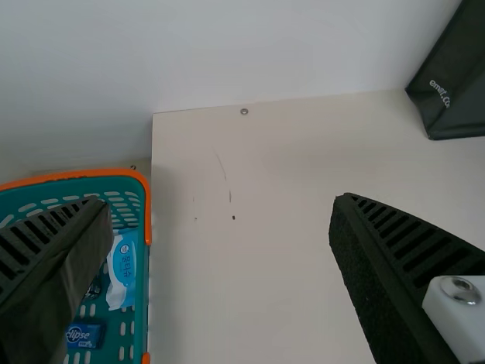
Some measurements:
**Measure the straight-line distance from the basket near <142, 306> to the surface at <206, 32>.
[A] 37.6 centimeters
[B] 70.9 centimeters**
A

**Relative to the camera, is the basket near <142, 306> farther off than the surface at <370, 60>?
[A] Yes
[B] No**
B

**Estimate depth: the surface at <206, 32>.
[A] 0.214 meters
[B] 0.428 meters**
B

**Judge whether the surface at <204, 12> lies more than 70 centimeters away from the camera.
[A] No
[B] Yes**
A

